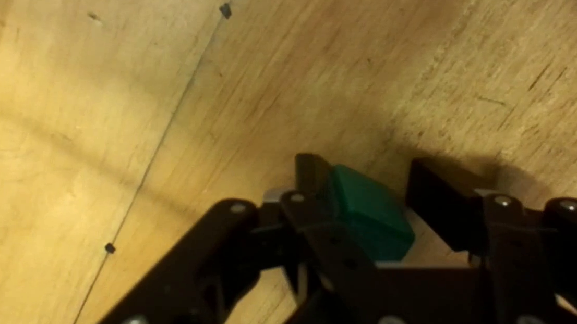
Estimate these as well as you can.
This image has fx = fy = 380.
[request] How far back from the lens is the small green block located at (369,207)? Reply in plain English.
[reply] It's roughly 5.6 in from the lens.
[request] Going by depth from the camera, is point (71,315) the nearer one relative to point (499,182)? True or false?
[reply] False.
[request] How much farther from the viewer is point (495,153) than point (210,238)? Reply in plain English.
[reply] 2.4 in behind.
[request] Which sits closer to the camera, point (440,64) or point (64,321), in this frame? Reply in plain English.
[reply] Point (440,64) is in front.
